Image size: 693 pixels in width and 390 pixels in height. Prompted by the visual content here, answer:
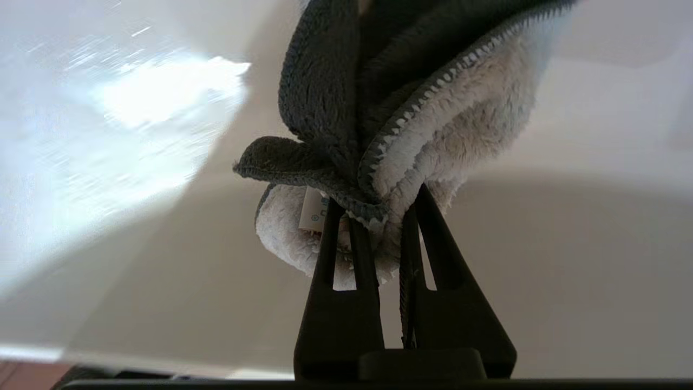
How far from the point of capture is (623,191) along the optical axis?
20.1 cm

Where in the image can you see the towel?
(422, 108)

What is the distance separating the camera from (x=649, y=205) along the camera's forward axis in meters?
0.20

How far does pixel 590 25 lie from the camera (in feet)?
0.54

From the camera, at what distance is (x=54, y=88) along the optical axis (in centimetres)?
19.5

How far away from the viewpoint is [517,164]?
209mm

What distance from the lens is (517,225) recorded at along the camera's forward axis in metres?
0.21

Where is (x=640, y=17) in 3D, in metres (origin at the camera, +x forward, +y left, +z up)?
(0.160, -0.134, 0.083)

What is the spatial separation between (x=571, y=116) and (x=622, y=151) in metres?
0.04

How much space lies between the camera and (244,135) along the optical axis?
0.21m

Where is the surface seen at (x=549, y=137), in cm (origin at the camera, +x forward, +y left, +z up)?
(19.6, -11.3, 3.5)

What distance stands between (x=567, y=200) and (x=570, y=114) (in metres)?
0.05

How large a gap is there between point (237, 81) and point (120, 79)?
6.7cm

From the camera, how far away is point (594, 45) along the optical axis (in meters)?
0.17

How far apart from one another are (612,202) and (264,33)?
217 millimetres
